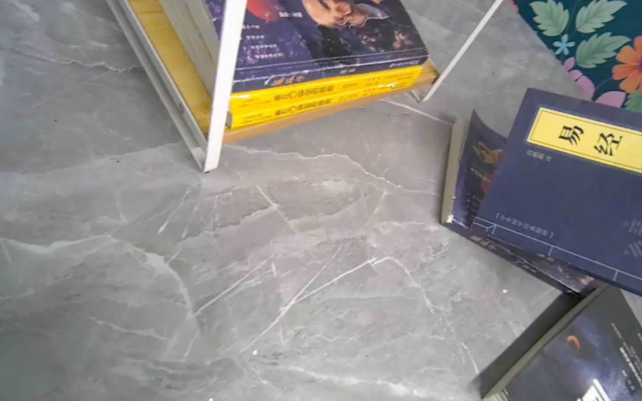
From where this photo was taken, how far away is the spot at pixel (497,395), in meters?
0.288 meters
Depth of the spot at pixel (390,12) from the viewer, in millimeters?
374 millimeters
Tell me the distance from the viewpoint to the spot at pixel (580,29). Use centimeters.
70.3 centimeters
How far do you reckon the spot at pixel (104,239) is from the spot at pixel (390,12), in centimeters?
31.1 centimeters
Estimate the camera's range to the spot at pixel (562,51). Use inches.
28.8 inches
